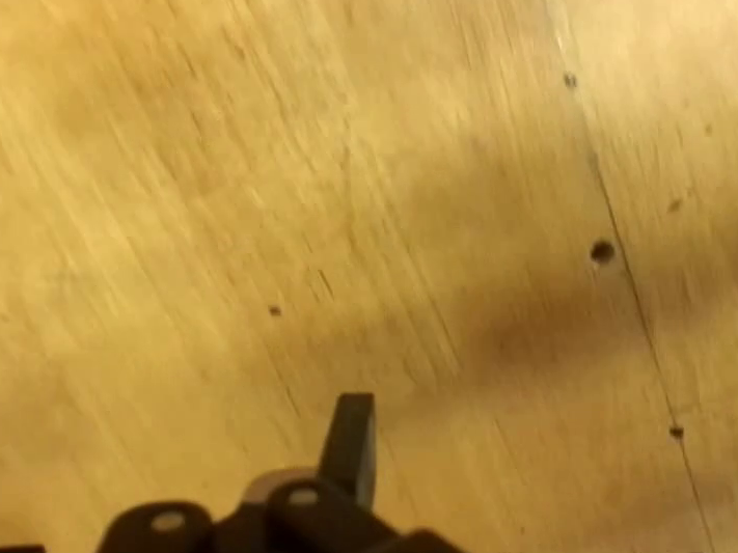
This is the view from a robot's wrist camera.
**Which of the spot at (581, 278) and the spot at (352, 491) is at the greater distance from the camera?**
spot at (581, 278)

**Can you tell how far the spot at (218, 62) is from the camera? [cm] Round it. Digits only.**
29

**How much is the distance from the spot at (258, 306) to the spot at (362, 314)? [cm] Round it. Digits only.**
4

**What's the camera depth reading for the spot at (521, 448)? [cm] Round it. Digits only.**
32

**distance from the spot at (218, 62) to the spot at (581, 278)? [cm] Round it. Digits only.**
16

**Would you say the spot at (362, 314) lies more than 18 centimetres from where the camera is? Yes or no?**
yes

